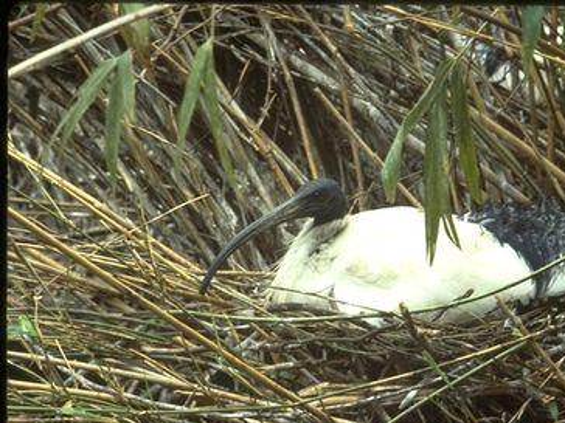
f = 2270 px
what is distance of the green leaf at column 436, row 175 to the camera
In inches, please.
Approx. 99.0 in.

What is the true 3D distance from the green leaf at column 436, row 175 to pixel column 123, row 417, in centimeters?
Approx. 50.8 cm.

